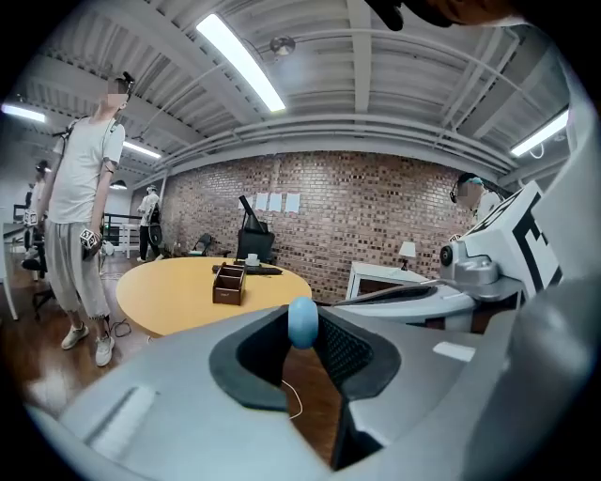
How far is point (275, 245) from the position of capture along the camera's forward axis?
221.4cm

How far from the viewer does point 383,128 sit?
4.608ft

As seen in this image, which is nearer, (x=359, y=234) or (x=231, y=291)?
(x=231, y=291)

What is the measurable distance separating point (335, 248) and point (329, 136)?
5.866 feet

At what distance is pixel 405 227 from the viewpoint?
1.692 metres

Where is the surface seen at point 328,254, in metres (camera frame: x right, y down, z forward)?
(0.397, 0.220, 1.982)

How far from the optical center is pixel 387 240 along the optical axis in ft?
5.780

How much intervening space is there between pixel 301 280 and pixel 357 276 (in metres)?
0.730

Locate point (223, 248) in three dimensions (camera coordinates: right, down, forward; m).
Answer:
(-1.478, 0.191, 2.546)

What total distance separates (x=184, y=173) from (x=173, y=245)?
6.647ft

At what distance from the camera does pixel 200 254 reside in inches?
91.50

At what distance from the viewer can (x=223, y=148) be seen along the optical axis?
2.618 metres

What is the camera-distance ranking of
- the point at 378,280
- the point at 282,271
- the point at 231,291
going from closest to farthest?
the point at 231,291 < the point at 282,271 < the point at 378,280

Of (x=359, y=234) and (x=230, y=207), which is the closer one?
(x=359, y=234)

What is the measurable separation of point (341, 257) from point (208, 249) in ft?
8.553

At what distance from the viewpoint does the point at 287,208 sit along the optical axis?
7.107 feet

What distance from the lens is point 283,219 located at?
2.185 m

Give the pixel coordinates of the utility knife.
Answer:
(302, 320)
